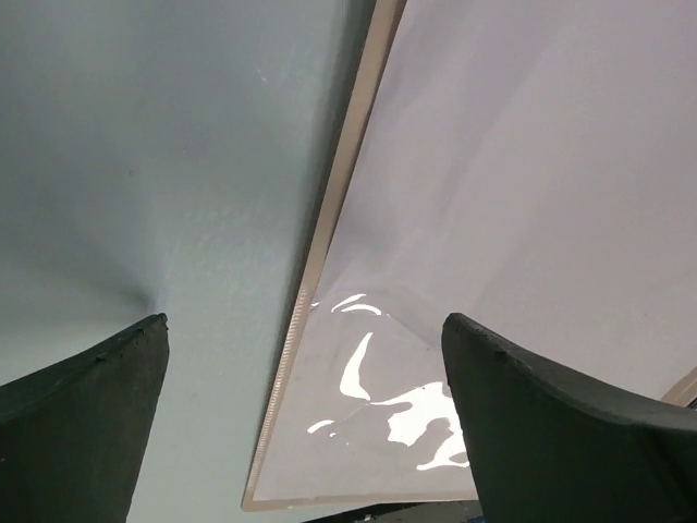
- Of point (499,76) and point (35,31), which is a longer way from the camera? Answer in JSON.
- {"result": "point (499,76)"}
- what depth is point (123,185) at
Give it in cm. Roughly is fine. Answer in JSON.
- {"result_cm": 12}
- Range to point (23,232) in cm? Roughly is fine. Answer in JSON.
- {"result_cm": 11}
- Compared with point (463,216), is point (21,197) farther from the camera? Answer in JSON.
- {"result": false}
